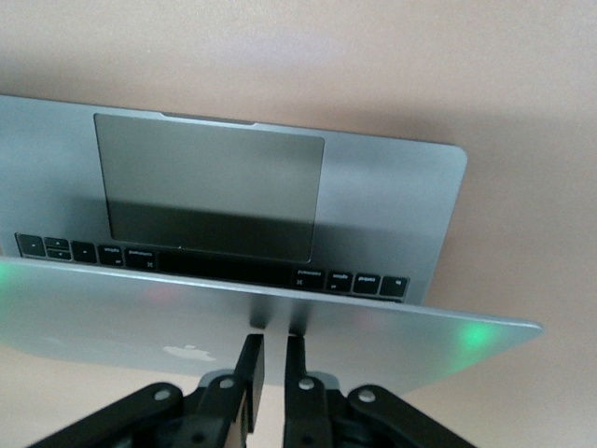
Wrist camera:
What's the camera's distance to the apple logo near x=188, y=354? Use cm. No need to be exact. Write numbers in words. Twenty-one centimetres
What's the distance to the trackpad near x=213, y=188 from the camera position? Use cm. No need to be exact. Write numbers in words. Twenty-three centimetres
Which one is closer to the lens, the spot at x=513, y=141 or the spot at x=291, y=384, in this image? The spot at x=291, y=384
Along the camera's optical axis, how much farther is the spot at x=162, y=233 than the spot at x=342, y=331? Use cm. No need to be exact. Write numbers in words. Nine centimetres
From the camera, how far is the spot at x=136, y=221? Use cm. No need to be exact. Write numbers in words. Twenty-four centimetres
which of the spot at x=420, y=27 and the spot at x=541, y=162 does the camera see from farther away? The spot at x=541, y=162
